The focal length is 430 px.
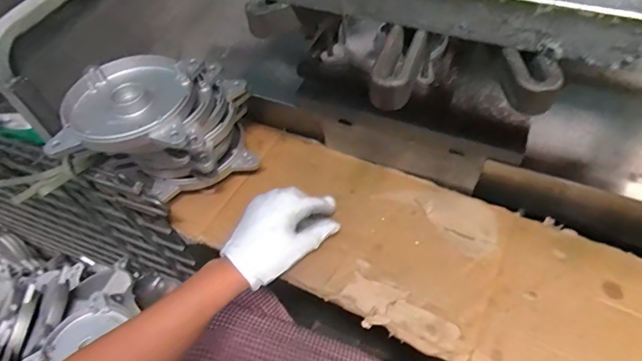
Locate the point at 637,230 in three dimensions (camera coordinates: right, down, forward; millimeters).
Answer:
(383, 61, 514)

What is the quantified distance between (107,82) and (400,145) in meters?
0.367

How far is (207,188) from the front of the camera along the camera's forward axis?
21.97 inches

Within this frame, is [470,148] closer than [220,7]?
Yes

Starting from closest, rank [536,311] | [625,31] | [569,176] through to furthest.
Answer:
1. [625,31]
2. [536,311]
3. [569,176]

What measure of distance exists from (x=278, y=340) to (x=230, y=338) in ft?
0.236

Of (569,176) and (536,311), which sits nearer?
(536,311)

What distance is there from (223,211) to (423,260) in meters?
0.262

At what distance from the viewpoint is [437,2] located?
316mm

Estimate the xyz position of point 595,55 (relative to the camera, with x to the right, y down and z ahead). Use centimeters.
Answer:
(18.9, -8.6, 29.3)

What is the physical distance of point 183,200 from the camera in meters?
0.562

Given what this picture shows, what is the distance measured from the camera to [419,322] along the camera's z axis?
0.453 metres

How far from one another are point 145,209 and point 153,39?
0.277m

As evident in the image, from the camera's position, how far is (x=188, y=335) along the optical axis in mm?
435

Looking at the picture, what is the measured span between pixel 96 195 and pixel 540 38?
51.7 centimetres

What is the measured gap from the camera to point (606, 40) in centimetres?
28.2

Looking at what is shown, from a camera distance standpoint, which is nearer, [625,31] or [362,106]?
[625,31]

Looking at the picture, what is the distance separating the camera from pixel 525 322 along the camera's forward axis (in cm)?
44.4

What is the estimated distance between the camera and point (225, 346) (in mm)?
600

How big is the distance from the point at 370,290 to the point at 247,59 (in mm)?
385

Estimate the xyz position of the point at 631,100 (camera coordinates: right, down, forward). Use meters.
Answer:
(0.404, -0.104, 0.554)

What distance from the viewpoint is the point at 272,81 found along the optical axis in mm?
631

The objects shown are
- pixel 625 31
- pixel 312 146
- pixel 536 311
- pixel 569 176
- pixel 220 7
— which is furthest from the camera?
pixel 220 7
